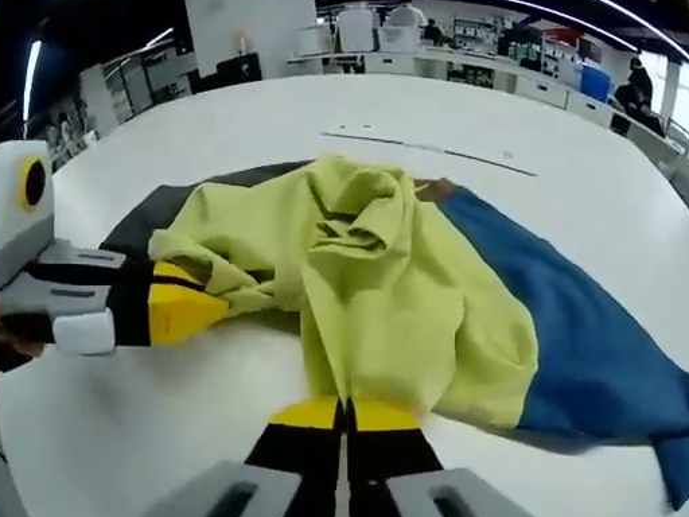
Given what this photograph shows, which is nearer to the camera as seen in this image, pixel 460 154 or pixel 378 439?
pixel 378 439

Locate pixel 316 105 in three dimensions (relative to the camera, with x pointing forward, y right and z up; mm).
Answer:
(517, -55, 312)

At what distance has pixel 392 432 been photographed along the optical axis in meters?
0.079

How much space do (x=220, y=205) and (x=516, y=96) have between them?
2.798ft

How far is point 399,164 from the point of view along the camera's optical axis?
294 mm

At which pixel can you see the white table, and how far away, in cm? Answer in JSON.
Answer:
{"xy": [541, 147], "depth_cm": 34.1}

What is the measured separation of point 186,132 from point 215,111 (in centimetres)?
16.4

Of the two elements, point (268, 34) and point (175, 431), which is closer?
point (175, 431)

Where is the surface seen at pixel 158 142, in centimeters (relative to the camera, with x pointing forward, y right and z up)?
(52.6, -43.9, 28.0)

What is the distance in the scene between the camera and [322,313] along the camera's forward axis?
4.88 inches

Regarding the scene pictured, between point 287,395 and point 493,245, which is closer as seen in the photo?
point 287,395

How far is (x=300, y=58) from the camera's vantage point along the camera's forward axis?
191.5 cm

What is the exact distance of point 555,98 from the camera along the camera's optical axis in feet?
4.315

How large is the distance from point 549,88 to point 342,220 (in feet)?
7.009

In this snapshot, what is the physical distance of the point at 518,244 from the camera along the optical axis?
0.615 ft

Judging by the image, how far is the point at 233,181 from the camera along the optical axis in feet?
0.875

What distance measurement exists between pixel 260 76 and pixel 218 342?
8.341 feet

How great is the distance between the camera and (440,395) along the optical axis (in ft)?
0.356
